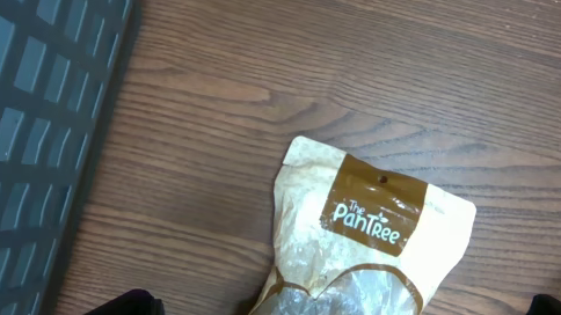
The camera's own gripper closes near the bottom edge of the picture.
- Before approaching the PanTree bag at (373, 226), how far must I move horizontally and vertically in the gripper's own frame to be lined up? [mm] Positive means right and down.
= [27, 80]
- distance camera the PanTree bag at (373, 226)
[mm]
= 276
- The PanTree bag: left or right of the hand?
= right
